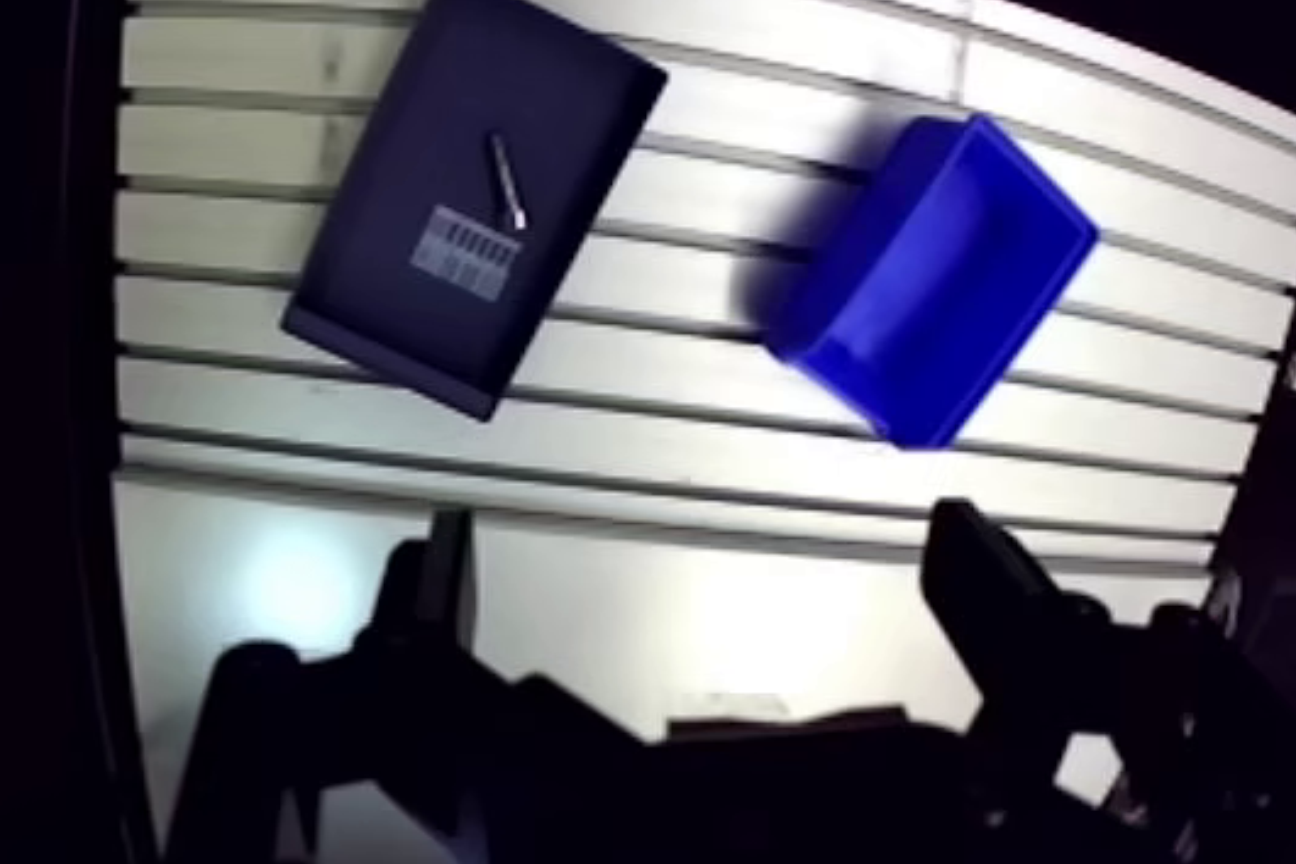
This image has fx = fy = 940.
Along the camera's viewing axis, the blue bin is 50.8 cm out.
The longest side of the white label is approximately 5.3 cm.
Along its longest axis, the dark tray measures 21.2 cm.
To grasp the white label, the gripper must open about 3.6 cm.
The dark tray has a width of 12.8 cm.
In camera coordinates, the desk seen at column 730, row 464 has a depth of 55.2 cm.
